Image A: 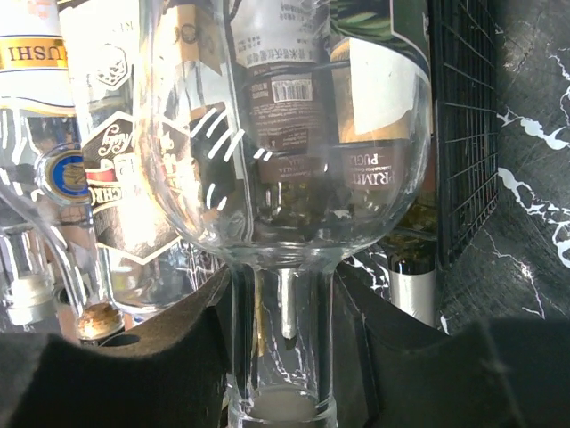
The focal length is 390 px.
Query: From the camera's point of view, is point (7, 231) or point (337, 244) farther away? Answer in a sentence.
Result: Of the pair point (337, 244) and point (7, 231), the one farther out is point (7, 231).
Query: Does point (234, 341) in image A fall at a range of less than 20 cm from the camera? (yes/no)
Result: yes
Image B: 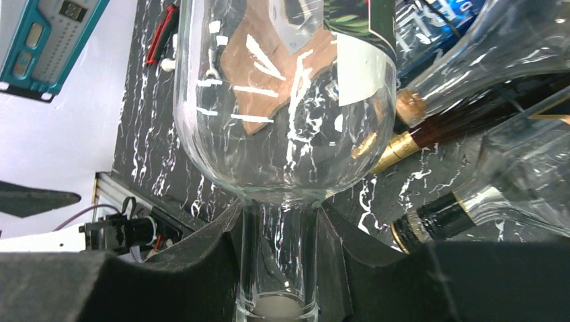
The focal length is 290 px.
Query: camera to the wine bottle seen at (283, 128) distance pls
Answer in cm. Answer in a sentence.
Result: In camera coordinates, the wine bottle seen at (283, 128) has a depth of 9.7 cm.
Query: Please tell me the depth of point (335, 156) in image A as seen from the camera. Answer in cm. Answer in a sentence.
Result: Point (335, 156) in image A is at a depth of 9.7 cm.
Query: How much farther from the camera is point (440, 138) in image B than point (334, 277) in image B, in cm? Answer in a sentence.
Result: Compared with point (334, 277) in image B, point (440, 138) in image B is farther from the lens by 22.5 cm.
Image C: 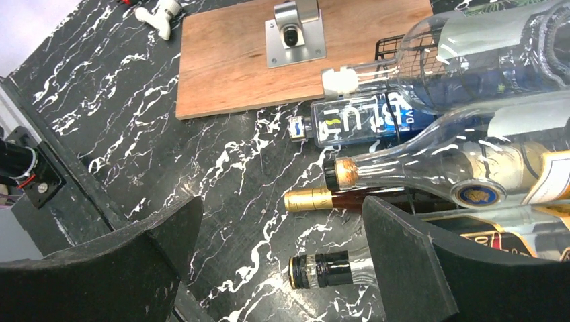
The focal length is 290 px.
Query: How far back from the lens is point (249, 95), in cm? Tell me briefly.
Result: Point (249, 95) lies at roughly 48.5 cm from the camera.
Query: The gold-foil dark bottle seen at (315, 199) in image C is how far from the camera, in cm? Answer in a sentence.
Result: The gold-foil dark bottle seen at (315, 199) in image C sits 37.4 cm from the camera.
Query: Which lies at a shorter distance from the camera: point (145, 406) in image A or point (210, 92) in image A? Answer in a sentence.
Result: Comparing point (145, 406) in image A with point (210, 92) in image A, the nearer to the camera is point (145, 406) in image A.
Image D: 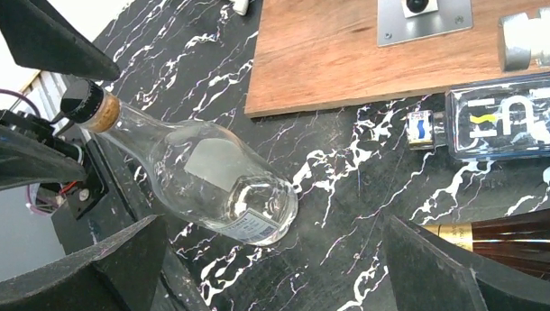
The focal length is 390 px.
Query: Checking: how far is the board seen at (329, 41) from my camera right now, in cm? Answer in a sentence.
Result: In this image, the depth of the board seen at (329, 41) is roughly 49.1 cm.
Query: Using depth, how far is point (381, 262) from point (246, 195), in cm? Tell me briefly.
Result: Between point (381, 262) and point (246, 195), the distance is 14.6 cm.
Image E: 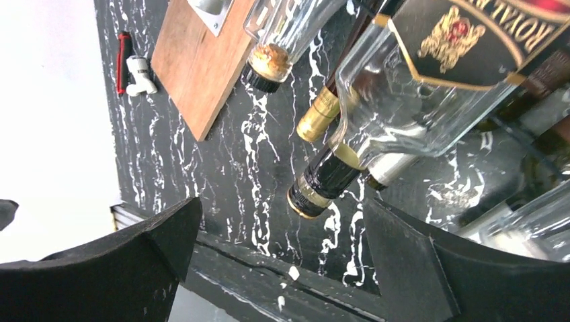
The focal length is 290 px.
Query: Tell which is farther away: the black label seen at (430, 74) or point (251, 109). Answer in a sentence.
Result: Of the black label seen at (430, 74) and point (251, 109), the one with the larger depth is point (251, 109).
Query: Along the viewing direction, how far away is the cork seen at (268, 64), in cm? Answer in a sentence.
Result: The estimated depth of the cork seen at (268, 64) from the camera is 19.2 cm.
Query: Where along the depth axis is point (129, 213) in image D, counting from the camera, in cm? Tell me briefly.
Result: The depth of point (129, 213) in image D is 55.5 cm.
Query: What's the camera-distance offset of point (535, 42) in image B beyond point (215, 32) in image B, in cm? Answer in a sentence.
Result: Depth-wise, point (535, 42) in image B exceeds point (215, 32) in image B by 6.9 cm.
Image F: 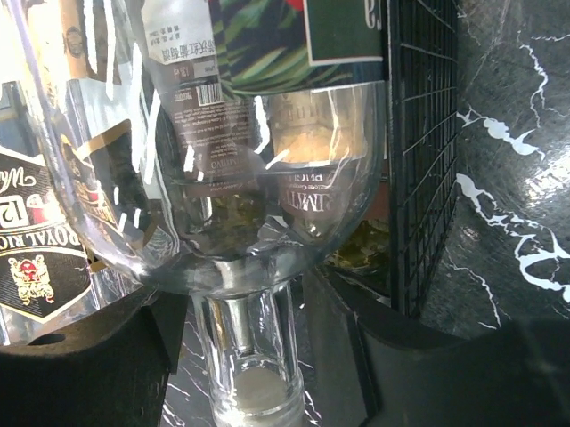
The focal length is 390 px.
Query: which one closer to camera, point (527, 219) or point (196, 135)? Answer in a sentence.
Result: The nearer to the camera, of point (527, 219) and point (196, 135), is point (196, 135).
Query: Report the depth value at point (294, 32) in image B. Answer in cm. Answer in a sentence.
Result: The estimated depth of point (294, 32) in image B from the camera is 9.5 cm.
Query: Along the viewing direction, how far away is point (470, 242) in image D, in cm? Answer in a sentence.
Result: The range from the camera to point (470, 242) in image D is 29.3 cm.
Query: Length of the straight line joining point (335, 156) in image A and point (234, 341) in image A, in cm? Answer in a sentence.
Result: As the crow flies, point (335, 156) in image A to point (234, 341) in image A is 5.9 cm.
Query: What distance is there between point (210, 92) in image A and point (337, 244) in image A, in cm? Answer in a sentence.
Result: As the crow flies, point (210, 92) in image A to point (337, 244) in image A is 5.1 cm.
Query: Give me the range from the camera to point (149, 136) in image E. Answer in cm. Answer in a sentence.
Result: The distance between the lens and point (149, 136) in image E is 67.4 cm.
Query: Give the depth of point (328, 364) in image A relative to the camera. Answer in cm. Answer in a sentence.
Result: The picture puts point (328, 364) in image A at a depth of 11.9 cm.
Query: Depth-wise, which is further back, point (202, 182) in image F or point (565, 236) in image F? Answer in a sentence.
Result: Comparing how far point (202, 182) in image F and point (565, 236) in image F are from the camera, the farther is point (565, 236) in image F.
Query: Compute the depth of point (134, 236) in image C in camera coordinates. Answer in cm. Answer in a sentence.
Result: From the lens, point (134, 236) in image C is about 8.9 cm away.
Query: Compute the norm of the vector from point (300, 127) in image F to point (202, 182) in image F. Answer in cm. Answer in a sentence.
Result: The estimated distance from point (202, 182) in image F to point (300, 127) in image F is 2.4 cm.
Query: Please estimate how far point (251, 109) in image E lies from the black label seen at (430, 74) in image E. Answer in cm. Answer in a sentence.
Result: The 3D distance between point (251, 109) in image E and the black label seen at (430, 74) in image E comes to 34.3 cm.
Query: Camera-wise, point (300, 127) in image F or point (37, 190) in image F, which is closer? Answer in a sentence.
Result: Of point (300, 127) in image F and point (37, 190) in image F, nearest the camera position is point (300, 127) in image F.
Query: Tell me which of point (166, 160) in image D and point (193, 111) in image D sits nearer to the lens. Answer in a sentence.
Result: Between point (166, 160) in image D and point (193, 111) in image D, the one that comes first in depth is point (166, 160) in image D.
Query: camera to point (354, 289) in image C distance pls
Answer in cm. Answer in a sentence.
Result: The range from the camera to point (354, 289) in image C is 38.0 cm.
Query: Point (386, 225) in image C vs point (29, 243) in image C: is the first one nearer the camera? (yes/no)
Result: yes
